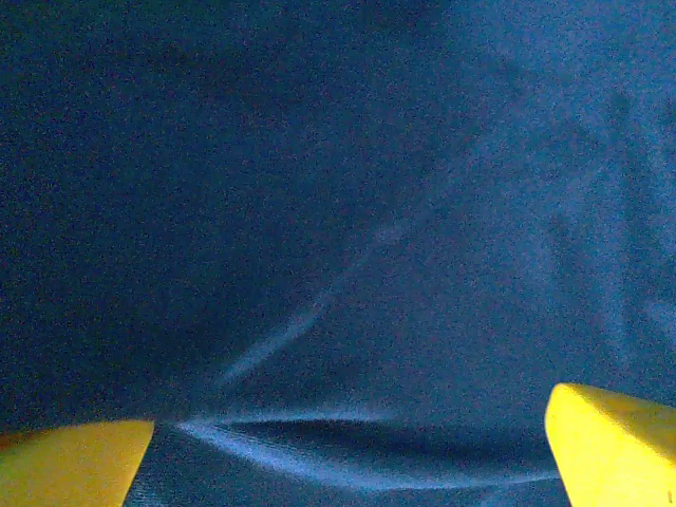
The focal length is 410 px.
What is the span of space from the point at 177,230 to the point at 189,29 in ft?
0.131

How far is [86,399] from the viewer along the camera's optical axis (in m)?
0.080

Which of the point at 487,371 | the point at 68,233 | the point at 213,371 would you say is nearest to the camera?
the point at 68,233

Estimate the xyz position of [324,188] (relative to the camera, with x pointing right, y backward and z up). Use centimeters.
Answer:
(-0.3, -10.4, 1.6)

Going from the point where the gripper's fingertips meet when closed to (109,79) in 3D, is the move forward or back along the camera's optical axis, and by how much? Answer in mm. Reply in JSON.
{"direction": "back", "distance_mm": 19}

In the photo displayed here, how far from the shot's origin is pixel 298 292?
0.352ft

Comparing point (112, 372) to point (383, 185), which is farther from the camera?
point (383, 185)

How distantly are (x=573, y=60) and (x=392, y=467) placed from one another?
16.2 cm

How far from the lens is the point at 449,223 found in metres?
0.133

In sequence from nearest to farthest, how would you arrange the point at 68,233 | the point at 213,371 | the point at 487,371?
the point at 68,233 < the point at 213,371 < the point at 487,371

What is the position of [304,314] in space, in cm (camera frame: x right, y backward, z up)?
(-0.9, -11.0, -1.6)

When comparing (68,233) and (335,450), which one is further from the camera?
(335,450)

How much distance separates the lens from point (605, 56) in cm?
16.1

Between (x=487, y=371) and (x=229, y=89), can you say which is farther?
(x=487, y=371)

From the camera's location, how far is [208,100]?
0.085m

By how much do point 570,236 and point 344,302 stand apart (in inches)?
4.63

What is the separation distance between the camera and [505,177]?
14.4 cm

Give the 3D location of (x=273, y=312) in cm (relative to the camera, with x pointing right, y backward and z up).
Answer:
(-1.6, -10.4, -1.5)

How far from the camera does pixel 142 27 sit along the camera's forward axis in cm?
7.5

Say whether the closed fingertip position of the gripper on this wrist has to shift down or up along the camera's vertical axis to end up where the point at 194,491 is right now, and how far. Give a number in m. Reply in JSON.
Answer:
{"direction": "down", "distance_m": 0.027}

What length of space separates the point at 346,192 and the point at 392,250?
0.97 inches

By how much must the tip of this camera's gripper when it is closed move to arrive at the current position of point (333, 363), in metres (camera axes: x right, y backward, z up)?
(-0.003, -0.027, 0.002)

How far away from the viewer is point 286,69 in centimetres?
9.2

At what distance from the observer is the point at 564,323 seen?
0.192 metres

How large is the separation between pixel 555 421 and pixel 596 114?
136 millimetres

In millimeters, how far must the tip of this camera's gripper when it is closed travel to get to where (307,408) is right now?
28

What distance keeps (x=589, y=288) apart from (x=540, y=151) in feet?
0.283
